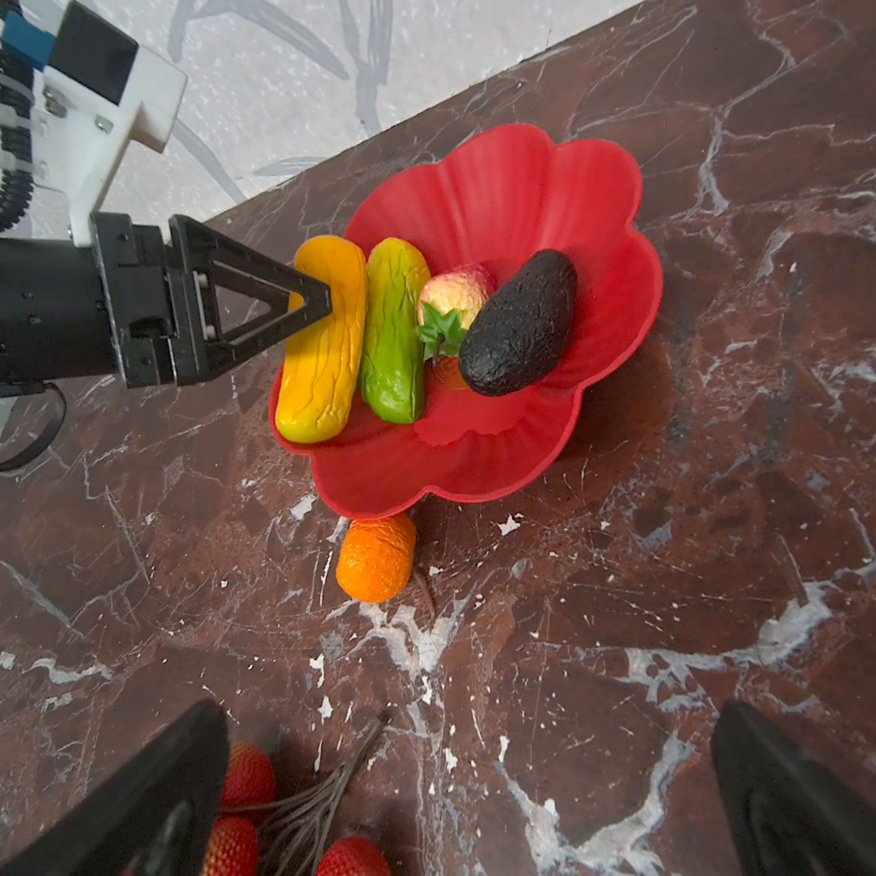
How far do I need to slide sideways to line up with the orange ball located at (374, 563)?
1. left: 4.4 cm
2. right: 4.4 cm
1
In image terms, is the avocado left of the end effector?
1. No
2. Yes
1
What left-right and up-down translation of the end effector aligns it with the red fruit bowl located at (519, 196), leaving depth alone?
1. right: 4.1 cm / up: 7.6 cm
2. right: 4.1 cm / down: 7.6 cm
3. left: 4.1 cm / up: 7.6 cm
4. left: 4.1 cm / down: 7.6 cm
1
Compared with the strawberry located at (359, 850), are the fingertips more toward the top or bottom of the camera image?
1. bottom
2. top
2
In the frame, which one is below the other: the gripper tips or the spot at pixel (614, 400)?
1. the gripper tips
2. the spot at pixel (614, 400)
1
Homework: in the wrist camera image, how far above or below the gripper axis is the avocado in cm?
Up: 1.9 cm
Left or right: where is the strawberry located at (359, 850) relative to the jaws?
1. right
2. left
2
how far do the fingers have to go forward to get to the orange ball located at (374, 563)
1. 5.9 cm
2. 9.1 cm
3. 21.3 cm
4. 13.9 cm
4
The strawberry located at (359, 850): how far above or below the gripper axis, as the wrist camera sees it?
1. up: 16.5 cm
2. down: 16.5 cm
2
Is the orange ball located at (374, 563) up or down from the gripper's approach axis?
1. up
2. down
2
